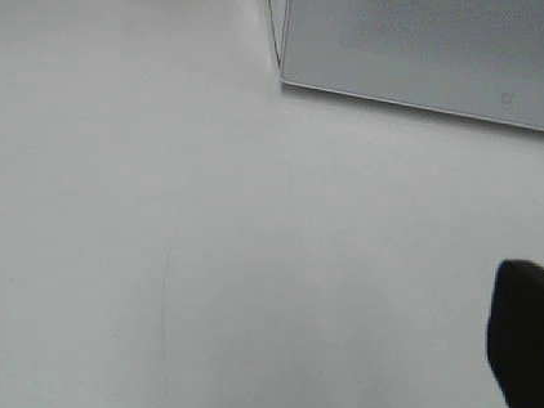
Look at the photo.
Prompt: Between point x=426, y=85 and point x=65, y=53, how far is it, in cm? Reply in plain English.
Response: distance from point x=65, y=53 to point x=426, y=85 is roughly 32.4 cm

Prompt: I want to know how far point x=426, y=85 is from the camera. [cm] Reply in plain English.
Response: Seen from the camera, point x=426, y=85 lies at a depth of 52.7 cm.

Prompt: Could you estimate how far point x=375, y=184 is from the camera, in cm? Reply in plain English.
Response: The estimated depth of point x=375, y=184 from the camera is 49.0 cm.

Prompt: Find the distance between point x=423, y=303 and the camera. [cm] Reply in plain English.
Response: The estimated depth of point x=423, y=303 from the camera is 42.4 cm.

Prompt: please estimate depth for point x=503, y=17
[cm] Reply in plain English.
Response: The camera is separated from point x=503, y=17 by 47.4 cm.

Prompt: the depth at point x=178, y=165, in cm? Reply in plain English.
Response: The estimated depth of point x=178, y=165 from the camera is 49.3 cm.

